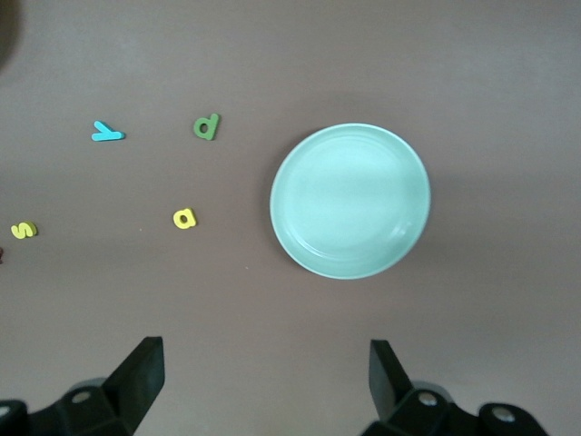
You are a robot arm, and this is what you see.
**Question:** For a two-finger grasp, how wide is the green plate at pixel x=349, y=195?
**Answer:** 198 millimeters or so.

